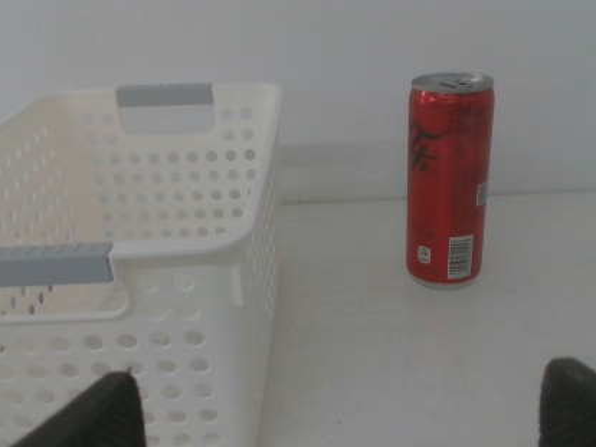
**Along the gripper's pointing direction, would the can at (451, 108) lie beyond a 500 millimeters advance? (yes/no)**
no

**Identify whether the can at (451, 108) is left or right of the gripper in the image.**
right

